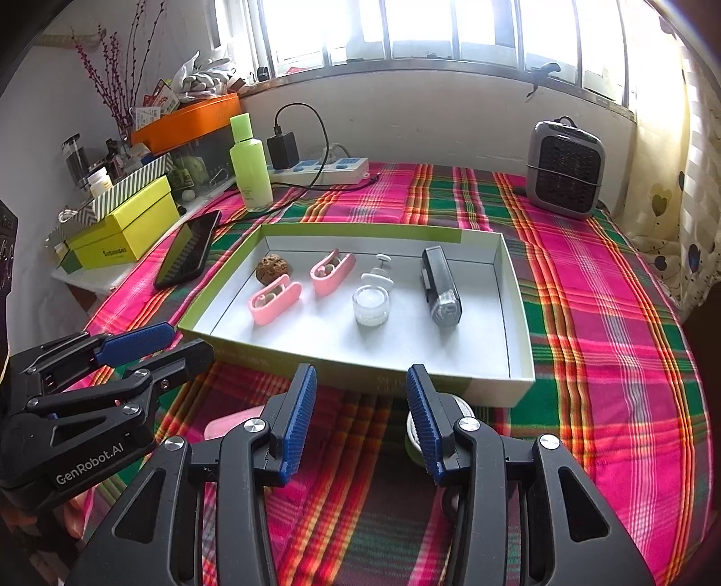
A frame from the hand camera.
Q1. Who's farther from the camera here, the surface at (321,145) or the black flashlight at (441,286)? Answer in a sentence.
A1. Given the surface at (321,145) and the black flashlight at (441,286), the farther one from the lens is the surface at (321,145).

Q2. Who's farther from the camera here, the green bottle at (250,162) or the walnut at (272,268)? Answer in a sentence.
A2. Given the green bottle at (250,162) and the walnut at (272,268), the farther one from the lens is the green bottle.

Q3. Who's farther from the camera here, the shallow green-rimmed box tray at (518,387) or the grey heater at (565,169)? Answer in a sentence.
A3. Given the shallow green-rimmed box tray at (518,387) and the grey heater at (565,169), the farther one from the lens is the grey heater.

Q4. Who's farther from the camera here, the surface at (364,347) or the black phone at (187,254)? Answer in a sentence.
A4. Given the surface at (364,347) and the black phone at (187,254), the farther one from the lens is the black phone at (187,254).

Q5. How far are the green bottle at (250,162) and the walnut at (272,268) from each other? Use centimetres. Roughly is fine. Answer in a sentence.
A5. Taking depth into account, the green bottle at (250,162) and the walnut at (272,268) are 21 centimetres apart.

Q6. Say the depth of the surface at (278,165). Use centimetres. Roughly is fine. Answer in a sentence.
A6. The surface at (278,165) appears at a camera distance of 45 centimetres.

